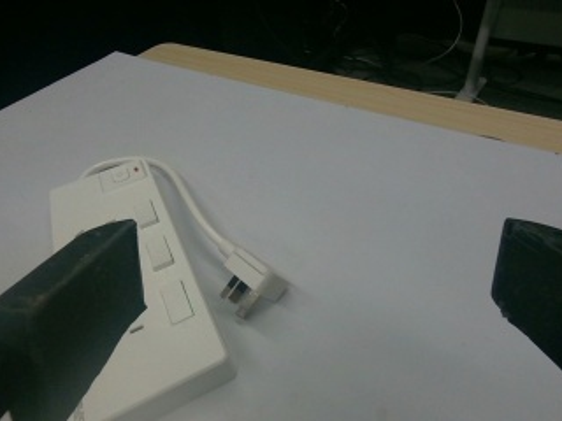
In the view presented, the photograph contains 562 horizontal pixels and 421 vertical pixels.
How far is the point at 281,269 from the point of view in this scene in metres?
0.273

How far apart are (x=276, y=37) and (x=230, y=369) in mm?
1745

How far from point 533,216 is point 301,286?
0.183 metres

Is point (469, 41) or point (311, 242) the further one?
point (469, 41)

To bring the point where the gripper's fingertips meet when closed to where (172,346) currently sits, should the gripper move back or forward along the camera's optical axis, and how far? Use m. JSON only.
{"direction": "forward", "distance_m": 0.100}

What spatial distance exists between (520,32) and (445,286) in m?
1.611

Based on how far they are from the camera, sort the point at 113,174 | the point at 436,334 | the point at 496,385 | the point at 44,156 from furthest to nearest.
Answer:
1. the point at 44,156
2. the point at 113,174
3. the point at 436,334
4. the point at 496,385

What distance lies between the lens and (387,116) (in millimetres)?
397

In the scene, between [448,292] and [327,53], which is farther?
[327,53]

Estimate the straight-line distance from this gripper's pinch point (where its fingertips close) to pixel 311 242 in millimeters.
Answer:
177

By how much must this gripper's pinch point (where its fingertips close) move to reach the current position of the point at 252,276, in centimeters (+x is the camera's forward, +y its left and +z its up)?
(12.0, 2.6, -3.4)

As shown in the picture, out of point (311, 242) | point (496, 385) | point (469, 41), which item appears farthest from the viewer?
point (469, 41)

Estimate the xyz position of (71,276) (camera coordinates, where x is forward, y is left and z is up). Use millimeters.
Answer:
(66, 36, -11)

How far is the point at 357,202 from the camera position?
1.028 ft

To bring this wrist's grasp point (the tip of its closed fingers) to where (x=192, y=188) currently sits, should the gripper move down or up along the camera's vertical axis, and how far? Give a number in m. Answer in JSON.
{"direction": "up", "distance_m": 0.026}

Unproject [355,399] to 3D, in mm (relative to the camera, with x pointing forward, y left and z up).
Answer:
(207, -41, -103)

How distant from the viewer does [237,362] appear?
0.228 m

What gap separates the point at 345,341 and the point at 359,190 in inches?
5.36

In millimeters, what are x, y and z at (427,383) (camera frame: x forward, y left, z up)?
(210, -81, -95)

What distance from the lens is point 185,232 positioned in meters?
0.308

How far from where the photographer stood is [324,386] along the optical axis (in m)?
0.213

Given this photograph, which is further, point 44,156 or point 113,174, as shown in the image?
point 44,156

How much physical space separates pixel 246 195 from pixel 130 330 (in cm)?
15.0

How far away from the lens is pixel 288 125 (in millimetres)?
404

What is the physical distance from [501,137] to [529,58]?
72.62 inches

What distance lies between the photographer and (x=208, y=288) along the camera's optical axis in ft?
0.876

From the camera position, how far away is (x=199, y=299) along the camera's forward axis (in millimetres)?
233
